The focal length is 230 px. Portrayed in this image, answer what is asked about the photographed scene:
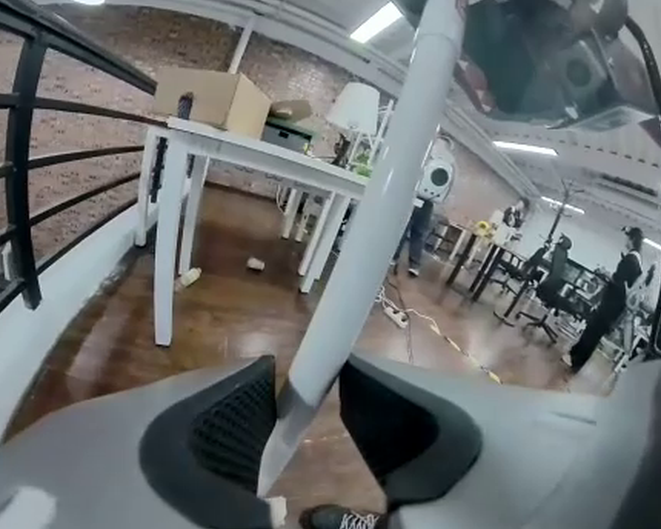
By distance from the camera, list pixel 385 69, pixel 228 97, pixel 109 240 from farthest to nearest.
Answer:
pixel 385 69, pixel 109 240, pixel 228 97

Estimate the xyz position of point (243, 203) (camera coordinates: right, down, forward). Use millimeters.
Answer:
(-1150, -809, 2871)

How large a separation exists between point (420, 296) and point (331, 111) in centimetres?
186.0

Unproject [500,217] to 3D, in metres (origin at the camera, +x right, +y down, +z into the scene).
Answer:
(2.303, -0.588, 2.780)

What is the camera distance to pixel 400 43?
2410 mm

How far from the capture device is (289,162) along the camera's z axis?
1.866ft

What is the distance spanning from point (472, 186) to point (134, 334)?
251.18 inches

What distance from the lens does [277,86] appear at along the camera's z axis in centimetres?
267.8

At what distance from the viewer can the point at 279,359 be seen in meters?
0.919

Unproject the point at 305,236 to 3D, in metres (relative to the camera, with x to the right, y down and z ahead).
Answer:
(-0.275, -0.312, 2.505)

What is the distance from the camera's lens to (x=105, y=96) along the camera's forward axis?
179.5cm

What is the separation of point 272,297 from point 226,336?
421 millimetres

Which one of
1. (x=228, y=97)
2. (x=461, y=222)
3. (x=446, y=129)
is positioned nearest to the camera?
(x=228, y=97)

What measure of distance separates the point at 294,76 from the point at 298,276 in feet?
9.764

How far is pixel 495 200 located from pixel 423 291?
509.4 cm

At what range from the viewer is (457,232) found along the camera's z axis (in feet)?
16.622

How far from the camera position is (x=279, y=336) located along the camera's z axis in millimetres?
1043

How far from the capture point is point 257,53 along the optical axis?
2348mm

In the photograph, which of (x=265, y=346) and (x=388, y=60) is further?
(x=388, y=60)

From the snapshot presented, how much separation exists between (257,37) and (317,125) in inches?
61.46

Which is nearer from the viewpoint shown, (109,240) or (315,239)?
(109,240)

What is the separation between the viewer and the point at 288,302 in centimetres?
131.6

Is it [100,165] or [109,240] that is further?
[100,165]
